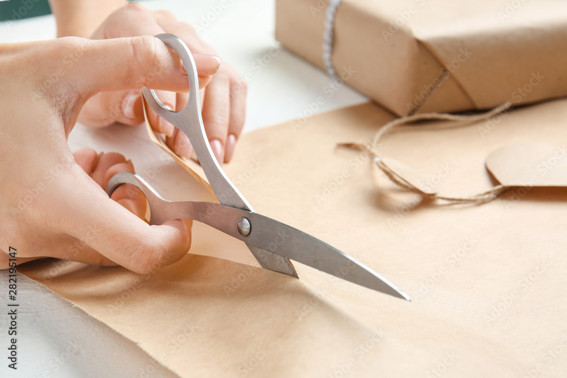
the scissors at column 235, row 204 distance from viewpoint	34cm
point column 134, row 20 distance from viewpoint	45cm
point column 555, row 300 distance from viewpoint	34cm
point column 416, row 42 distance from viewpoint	48cm
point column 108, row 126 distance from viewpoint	48cm
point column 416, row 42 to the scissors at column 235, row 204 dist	21cm
